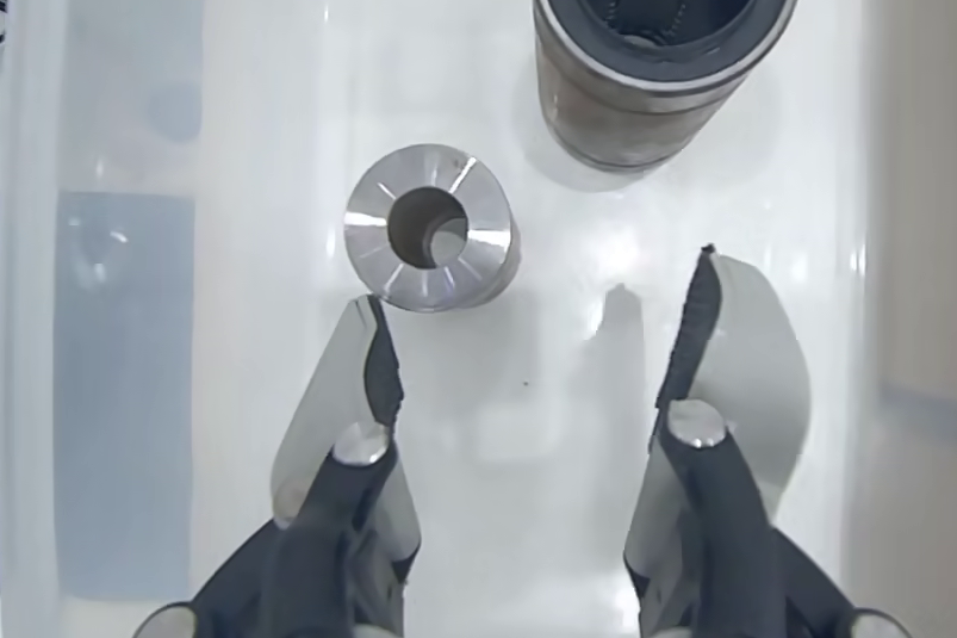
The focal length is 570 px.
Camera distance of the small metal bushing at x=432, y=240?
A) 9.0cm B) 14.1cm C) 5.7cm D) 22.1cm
B
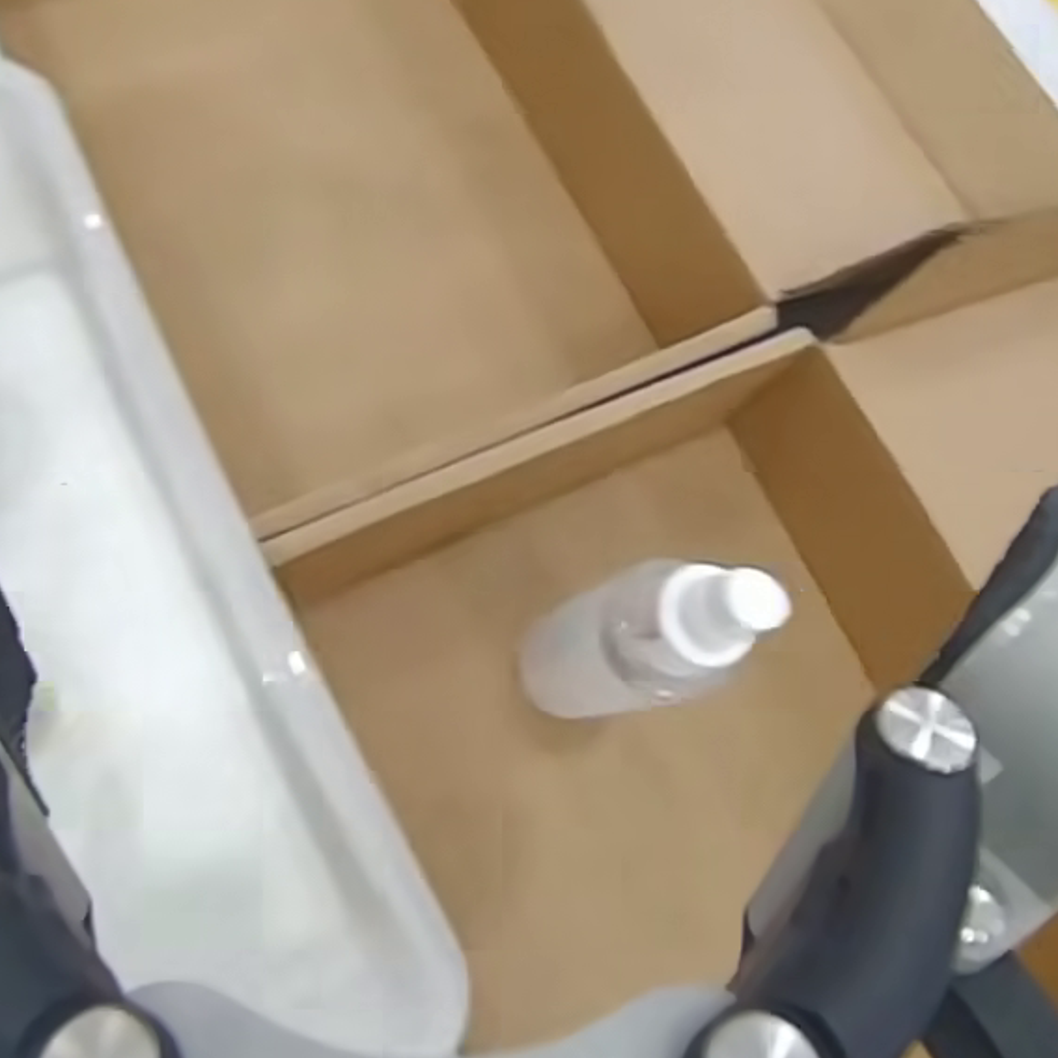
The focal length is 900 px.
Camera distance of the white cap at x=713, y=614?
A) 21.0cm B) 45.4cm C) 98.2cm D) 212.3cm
A
